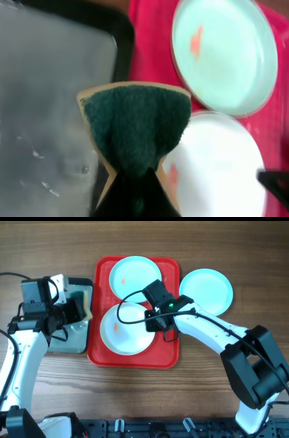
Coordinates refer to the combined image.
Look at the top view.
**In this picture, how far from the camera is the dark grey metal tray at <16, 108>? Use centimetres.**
18.2

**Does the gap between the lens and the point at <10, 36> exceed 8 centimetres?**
Yep.

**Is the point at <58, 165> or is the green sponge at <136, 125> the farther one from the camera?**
point at <58, 165>

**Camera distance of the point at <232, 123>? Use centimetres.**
27.9

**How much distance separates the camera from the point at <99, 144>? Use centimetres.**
8.4

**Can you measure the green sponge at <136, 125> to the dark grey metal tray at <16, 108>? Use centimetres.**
15.6

